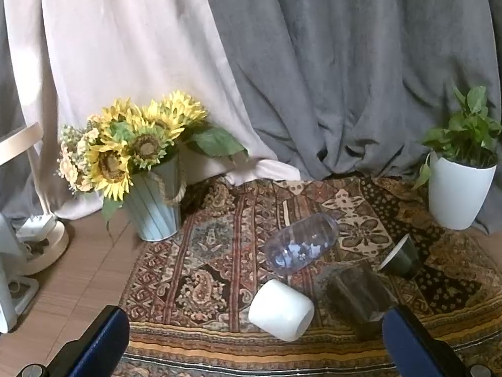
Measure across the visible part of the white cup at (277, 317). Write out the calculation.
Actual size: about 6.4 cm
Opposite edges: (269, 333), (294, 289)
Size in pixels = sqrt((294 - 269)^2 + (333 - 289)^2) = 51 px
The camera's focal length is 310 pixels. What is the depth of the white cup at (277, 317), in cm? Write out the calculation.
Depth = focal length * actual size / size in pixels = 310 * 6.4 / 51 = 38.9 cm
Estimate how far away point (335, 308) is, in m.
0.422
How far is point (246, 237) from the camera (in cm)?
58.4
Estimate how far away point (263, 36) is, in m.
0.477
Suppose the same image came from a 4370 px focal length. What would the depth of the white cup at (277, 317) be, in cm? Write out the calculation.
Depth = focal length * actual size / size in pixels = 4370 * 6.4 / 51 = 548.4 cm
